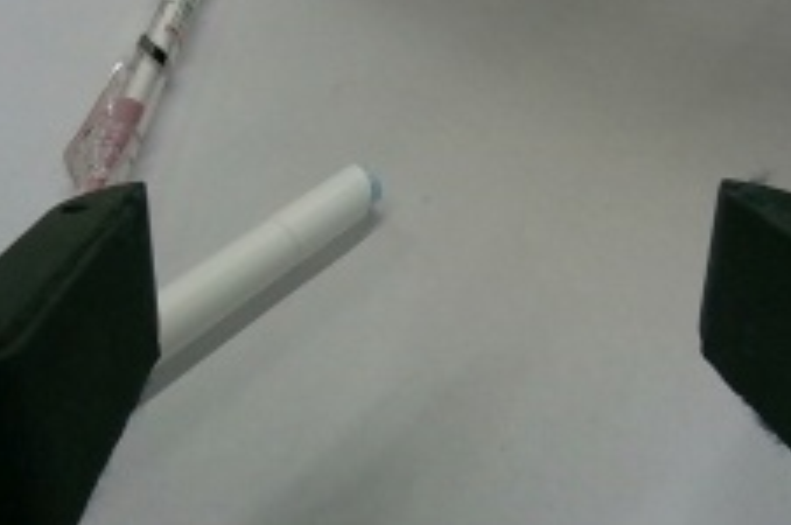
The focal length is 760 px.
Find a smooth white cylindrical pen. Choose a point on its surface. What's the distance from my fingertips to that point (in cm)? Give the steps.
Where the fingertips would meet: pixel (435, 222), depth ≈ 11.4 cm
Smooth white cylindrical pen: pixel (306, 225), depth ≈ 17.3 cm
Forward = object depth − fingertip depth = 17.3 − 11.4 = 5.9 cm
Right of the fingertips ≈ -2.4 cm
Down from the fingertips ≈ 0.5 cm
Total distance = √(forward² + right² + down²) = √(5.9² + (-2.4)² + 0.5²) = 6.4 cm
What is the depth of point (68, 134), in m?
0.20
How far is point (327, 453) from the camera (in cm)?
14.5
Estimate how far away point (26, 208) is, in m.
0.18
